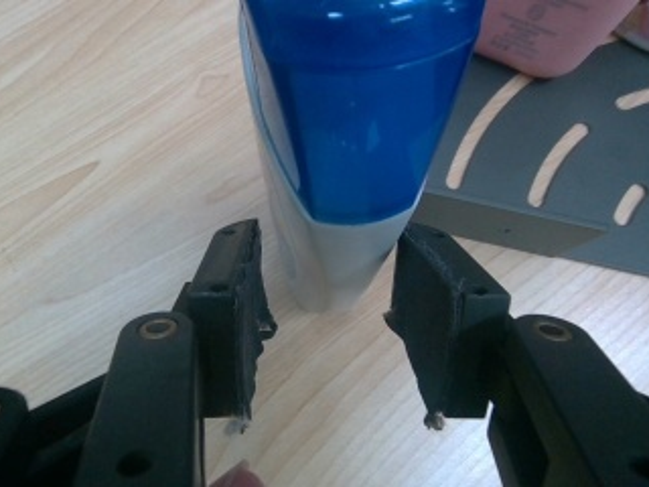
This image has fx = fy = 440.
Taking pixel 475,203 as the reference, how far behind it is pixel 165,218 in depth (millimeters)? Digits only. 32
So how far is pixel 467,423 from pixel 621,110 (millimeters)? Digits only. 179
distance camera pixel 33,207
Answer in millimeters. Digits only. 214
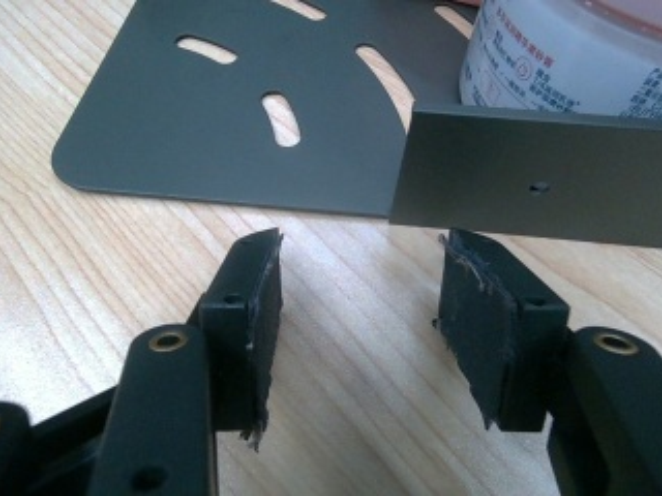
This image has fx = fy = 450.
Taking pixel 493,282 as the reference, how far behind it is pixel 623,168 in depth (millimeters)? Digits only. 26
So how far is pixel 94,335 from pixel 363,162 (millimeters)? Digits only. 86
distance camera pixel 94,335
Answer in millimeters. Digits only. 107
